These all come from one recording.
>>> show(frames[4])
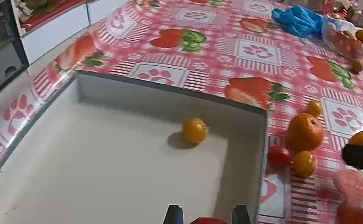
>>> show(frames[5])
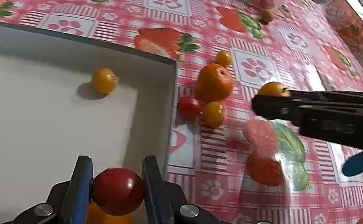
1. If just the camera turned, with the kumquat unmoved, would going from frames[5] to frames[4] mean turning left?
yes
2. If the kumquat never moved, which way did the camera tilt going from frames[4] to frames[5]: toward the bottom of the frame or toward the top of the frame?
toward the bottom of the frame
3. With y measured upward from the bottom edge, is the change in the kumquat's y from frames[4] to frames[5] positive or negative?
positive
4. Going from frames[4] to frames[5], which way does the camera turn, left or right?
right
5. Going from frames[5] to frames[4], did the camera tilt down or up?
up
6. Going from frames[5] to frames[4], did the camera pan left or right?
left
